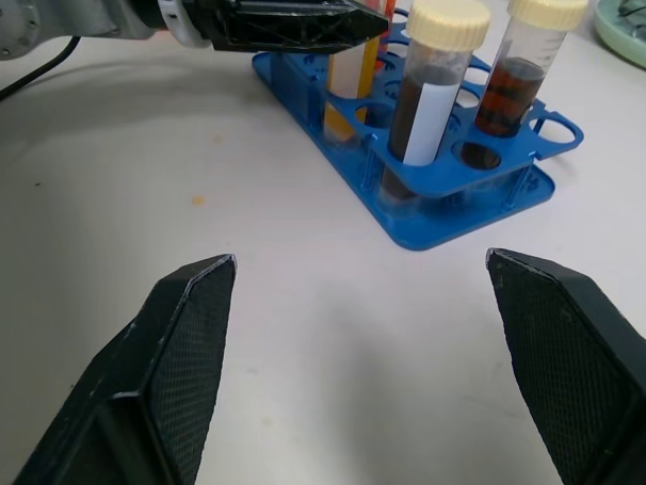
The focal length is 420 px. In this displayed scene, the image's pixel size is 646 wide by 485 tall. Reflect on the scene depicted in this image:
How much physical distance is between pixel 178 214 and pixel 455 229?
0.163 meters

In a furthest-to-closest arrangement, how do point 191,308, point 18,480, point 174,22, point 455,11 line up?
point 174,22
point 455,11
point 191,308
point 18,480

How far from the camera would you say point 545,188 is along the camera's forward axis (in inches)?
11.00

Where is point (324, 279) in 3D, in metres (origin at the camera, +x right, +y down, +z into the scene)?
(0.001, 0.020, 0.222)

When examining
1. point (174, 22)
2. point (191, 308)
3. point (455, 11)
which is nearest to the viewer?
point (191, 308)

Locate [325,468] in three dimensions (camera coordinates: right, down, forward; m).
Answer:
(0.001, 0.087, 0.161)

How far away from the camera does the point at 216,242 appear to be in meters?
0.234

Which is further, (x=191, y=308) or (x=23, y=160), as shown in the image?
(x=23, y=160)

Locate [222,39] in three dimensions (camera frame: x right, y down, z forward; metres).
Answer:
(-0.056, -0.113, 0.234)

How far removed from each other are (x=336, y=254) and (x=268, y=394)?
0.087 metres

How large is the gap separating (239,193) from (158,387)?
0.687ft

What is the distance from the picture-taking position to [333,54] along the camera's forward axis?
9.65 inches

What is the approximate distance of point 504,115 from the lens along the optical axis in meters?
0.234

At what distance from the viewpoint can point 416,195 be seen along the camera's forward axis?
0.243m

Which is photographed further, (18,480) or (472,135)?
(472,135)

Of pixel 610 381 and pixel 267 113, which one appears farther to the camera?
pixel 267 113

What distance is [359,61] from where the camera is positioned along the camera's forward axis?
246 mm

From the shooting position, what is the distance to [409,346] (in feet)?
0.645

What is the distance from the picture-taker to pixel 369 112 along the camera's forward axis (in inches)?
10.45

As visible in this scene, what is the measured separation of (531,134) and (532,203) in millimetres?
45

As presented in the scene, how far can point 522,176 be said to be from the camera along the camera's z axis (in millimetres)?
248

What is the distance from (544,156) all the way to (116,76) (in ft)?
1.046

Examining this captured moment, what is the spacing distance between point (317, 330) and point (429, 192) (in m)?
0.090
